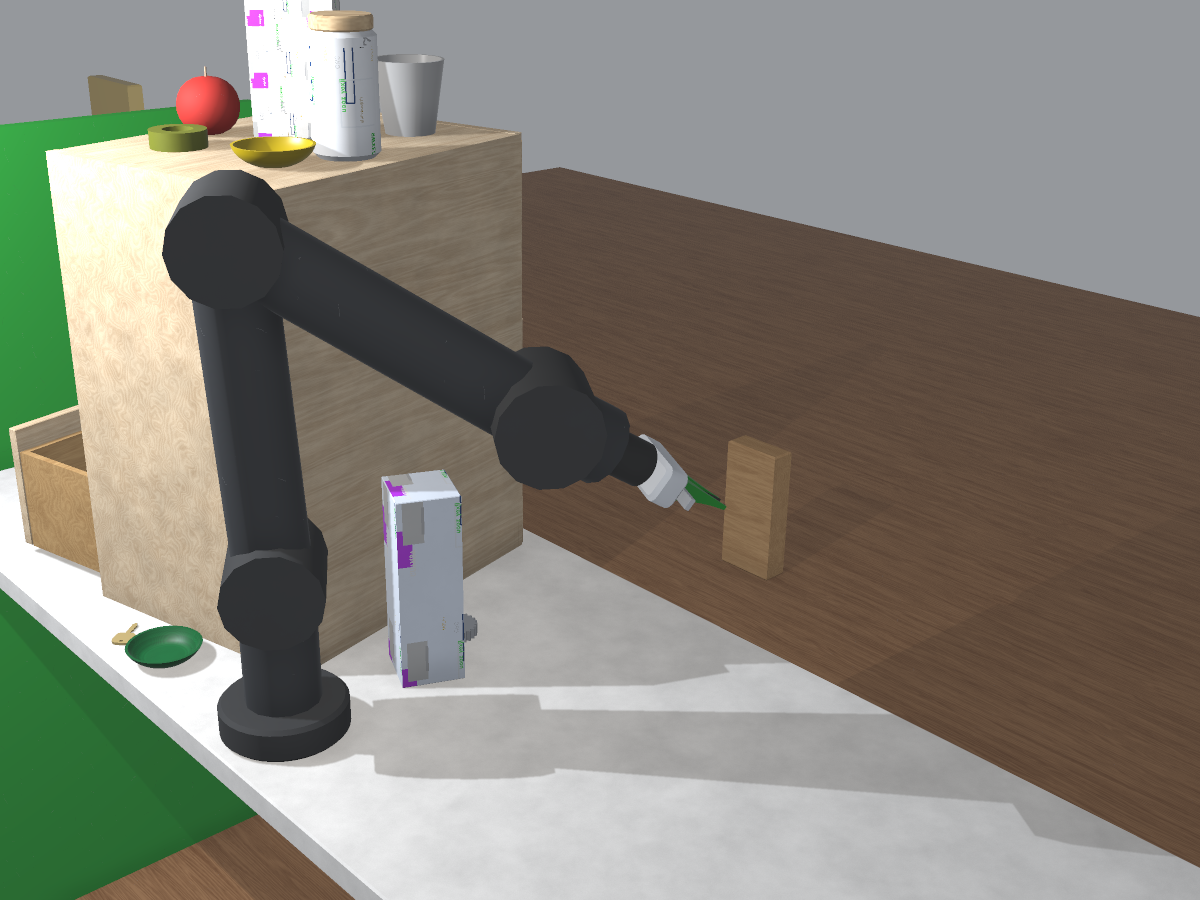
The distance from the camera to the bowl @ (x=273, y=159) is 1.38 m.
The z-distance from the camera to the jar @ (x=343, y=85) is 1.40 m.
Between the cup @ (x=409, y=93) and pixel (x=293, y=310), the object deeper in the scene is the cup @ (x=409, y=93).
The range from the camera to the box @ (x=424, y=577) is 1.44 m.
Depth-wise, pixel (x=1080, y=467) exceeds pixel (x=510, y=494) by 2.25 m.
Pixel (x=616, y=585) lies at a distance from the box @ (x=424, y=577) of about 0.33 m.
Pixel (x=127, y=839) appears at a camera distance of 2.31 m.
